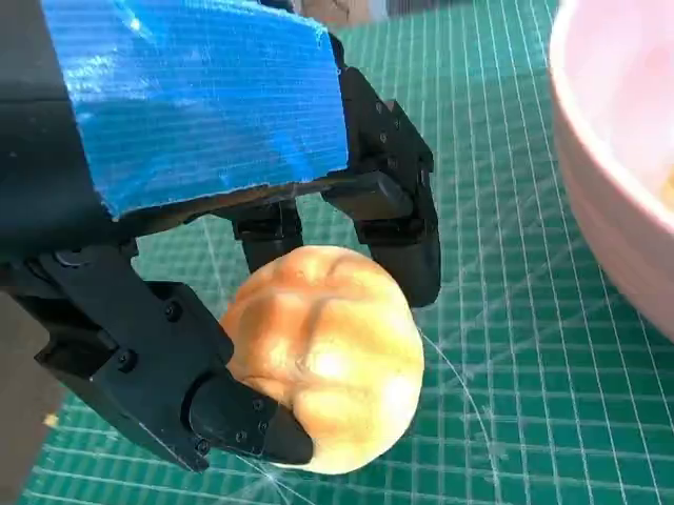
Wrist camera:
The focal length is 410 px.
Prompt: Give the depth of the spot at [363, 33] relative to the camera. Report lengths in centimeters. Just the number.
Response: 34.6

Prompt: Which is the far one, the spot at [589, 150] or the spot at [444, 164]?
Response: spot at [444, 164]

Prompt: What's the distance between the spot at [605, 322] and the spot at [589, 150], in centimeters? Just the number.
Response: 9.8

Prompt: Is the spot at [574, 279] further away from the camera than the spot at [616, 464]? (Y/N)
Response: Y

